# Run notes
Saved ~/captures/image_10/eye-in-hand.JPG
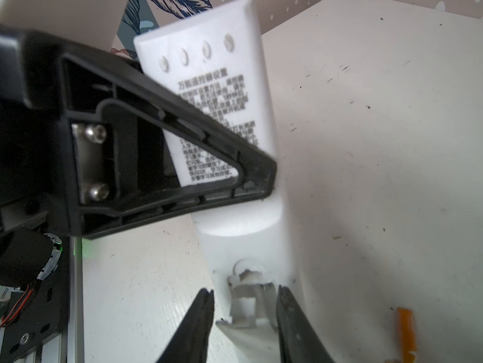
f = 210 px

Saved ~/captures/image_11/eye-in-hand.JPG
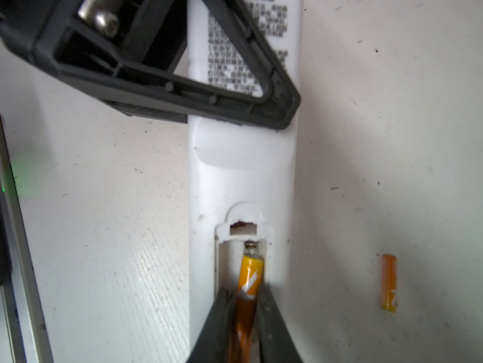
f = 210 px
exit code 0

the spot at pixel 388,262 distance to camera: 0.184 metres
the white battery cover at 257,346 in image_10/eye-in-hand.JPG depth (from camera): 0.108 metres
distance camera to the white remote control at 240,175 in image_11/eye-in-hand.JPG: 0.084 metres
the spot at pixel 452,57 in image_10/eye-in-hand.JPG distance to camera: 0.306 metres
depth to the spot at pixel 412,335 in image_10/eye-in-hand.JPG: 0.162 metres
